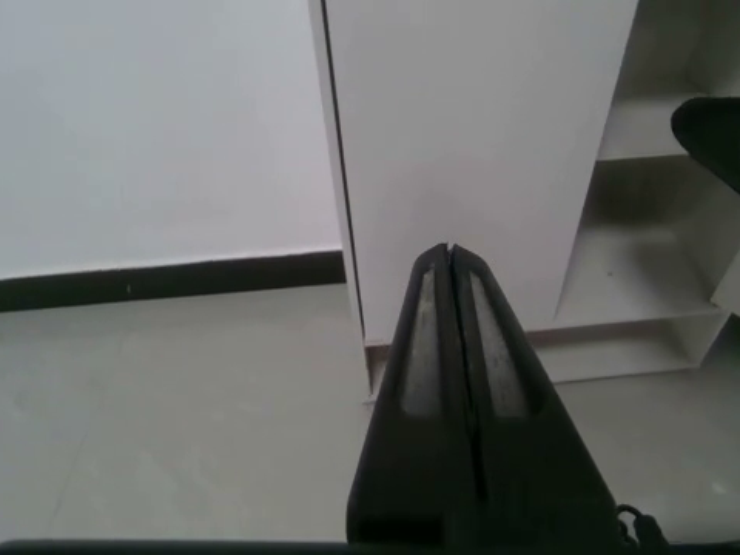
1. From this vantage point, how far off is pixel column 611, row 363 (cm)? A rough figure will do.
62 cm
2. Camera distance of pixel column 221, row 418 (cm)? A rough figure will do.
60 cm
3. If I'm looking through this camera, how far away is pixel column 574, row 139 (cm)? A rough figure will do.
38 cm
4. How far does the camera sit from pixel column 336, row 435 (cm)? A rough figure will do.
58 cm
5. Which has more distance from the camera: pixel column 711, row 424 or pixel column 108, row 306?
pixel column 108, row 306
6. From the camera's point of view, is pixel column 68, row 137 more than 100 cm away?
no
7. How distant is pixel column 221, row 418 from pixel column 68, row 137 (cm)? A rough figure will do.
36 cm
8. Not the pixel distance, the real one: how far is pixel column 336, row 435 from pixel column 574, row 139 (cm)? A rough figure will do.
40 cm
